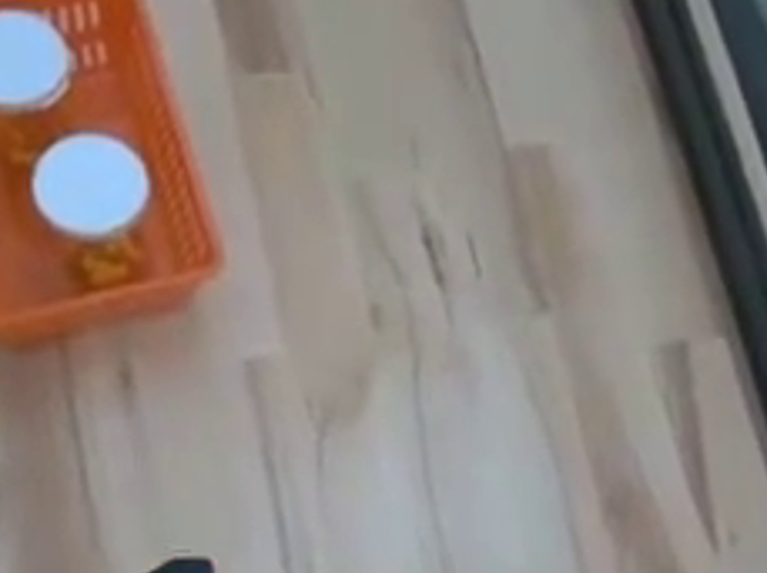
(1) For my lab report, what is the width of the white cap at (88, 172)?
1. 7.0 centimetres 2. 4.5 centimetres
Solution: 2. 4.5 centimetres
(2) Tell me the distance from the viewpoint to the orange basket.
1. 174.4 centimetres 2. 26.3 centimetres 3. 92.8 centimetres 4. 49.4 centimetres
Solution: 4. 49.4 centimetres
